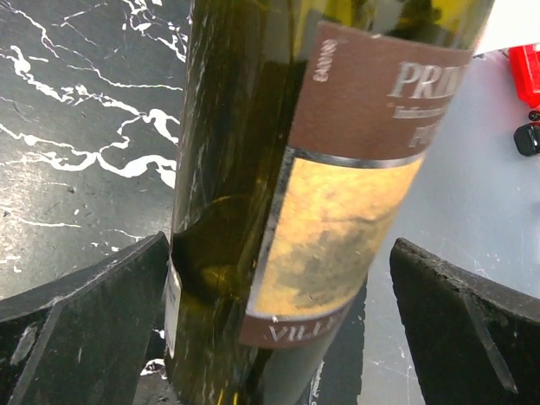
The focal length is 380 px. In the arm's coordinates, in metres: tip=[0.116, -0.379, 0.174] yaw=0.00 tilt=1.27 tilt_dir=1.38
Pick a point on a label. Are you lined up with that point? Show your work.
Label: at (382, 80)
Going straight down, the gripper lands at: (276, 245)
Error right in the image: about -0.024 m, after correcting for the viewing angle (in raw pixels, the point is right of the landing spot)
Error up in the image: about 0.015 m
Image right, in the arm's axes = (cos(yaw), sin(yaw)) = (cos(0.00), sin(0.00)) = (1.000, 0.000)
Image up, in the arm's axes = (-sin(yaw), cos(yaw)) = (0.000, 1.000)
Move = error right * image right + error up * image up = -0.024 * (1.000, 0.000) + 0.015 * (0.000, 1.000) = (-0.024, 0.015) m
Goal = tip + move = (0.116, -0.379) + (-0.024, 0.015) = (0.092, -0.364) m
Distance to move = sqrt((-0.024)^2 + 0.015^2) = 0.028 m
Lined up (within 0.02 m)? 0.028 >= 0.02, so no
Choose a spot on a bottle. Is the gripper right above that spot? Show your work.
Bottle: at (325, 67)
Going straight down, the gripper lands at: (276, 245)
Error right in the image: about -0.035 m, after correcting for the viewing angle (in raw pixels, the point is right of the landing spot)
Error up in the image: about 0.017 m
Image right, in the arm's axes = (cos(yaw), sin(yaw)) = (cos(0.00), sin(0.00)) = (1.000, 0.000)
Image up, in the arm's axes = (-sin(yaw), cos(yaw)) = (0.000, 1.000)
Move = error right * image right + error up * image up = -0.035 * (1.000, 0.000) + 0.017 * (0.000, 1.000) = (-0.035, 0.017) m
Goal = tip + move = (0.116, -0.379) + (-0.035, 0.017) = (0.081, -0.362) m
Distance to move = sqrt((-0.035)^2 + 0.017^2) = 0.039 m
Lined up (within 0.02 m)? 0.039 >= 0.02, so no
